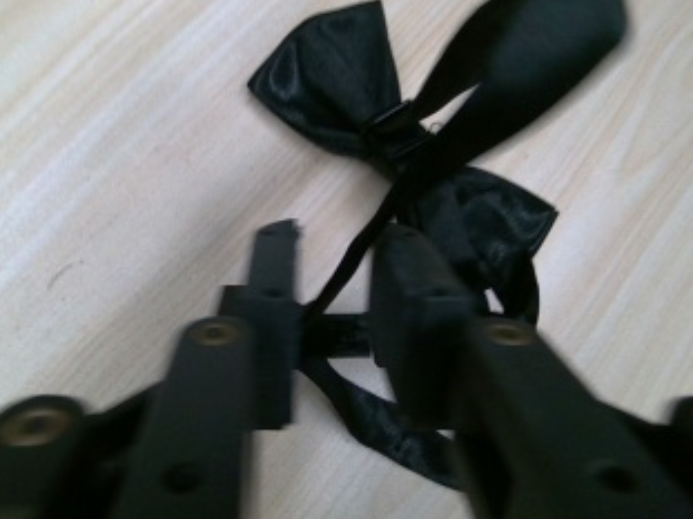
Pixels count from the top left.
**Question:** The spot at (30, 239) and the spot at (578, 121): distance, in m?
**Answer:** 0.187 meters

**Question:** Is the spot at (30, 239) nearer the camera than the spot at (578, 121), or is it the reverse?
**Answer:** the spot at (30, 239)

**Question:** what's the gap in depth from the spot at (335, 119) to the spot at (642, 56)
Measure in m.
**Answer:** 0.045 meters

**Question:** Report the depth value at the spot at (103, 65). Measure in m.
**Answer:** 0.143 meters

**Question:** Quick one: depth of the spot at (279, 30), in m?
**Answer:** 0.161 meters

